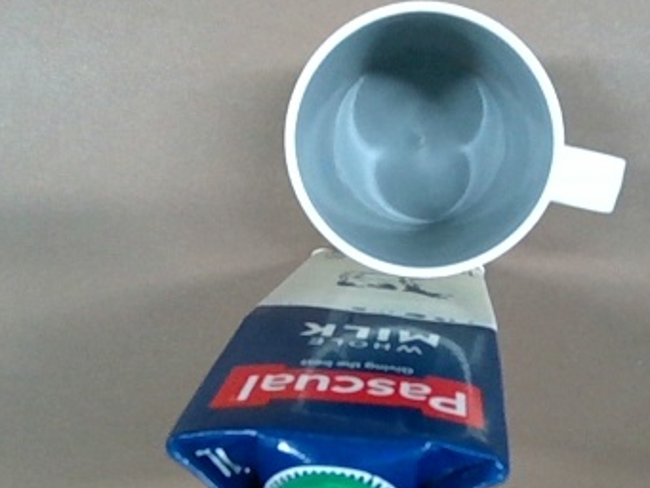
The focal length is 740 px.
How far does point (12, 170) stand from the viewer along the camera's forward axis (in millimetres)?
337

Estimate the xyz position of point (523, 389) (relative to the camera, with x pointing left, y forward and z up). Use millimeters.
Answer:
(-89, 324, -66)

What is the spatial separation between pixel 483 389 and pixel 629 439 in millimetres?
199

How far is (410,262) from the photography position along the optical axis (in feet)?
0.77

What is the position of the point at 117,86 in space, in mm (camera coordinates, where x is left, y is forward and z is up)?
(88, 326, 67)

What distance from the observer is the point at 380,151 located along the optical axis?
31.2 cm

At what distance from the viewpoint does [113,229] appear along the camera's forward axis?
0.34 meters

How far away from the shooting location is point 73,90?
1.078 feet

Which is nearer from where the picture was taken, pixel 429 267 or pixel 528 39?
pixel 429 267

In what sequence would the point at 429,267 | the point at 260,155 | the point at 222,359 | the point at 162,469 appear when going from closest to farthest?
the point at 222,359 → the point at 429,267 → the point at 260,155 → the point at 162,469

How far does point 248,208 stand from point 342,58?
10.4 cm

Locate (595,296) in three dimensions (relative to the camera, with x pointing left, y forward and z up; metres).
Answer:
(-0.119, 0.314, -0.023)

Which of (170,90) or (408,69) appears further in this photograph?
(170,90)

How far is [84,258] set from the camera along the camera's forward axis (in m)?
0.34

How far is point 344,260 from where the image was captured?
253 mm

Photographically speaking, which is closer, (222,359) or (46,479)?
(222,359)

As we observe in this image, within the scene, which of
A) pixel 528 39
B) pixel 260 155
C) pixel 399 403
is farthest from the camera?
pixel 260 155

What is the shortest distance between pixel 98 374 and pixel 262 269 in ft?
0.30

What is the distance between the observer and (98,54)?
0.33m

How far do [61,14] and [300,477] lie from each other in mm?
257

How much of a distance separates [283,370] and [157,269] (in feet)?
0.62

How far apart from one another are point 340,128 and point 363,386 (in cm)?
17.1

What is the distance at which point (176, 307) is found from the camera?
0.34 meters
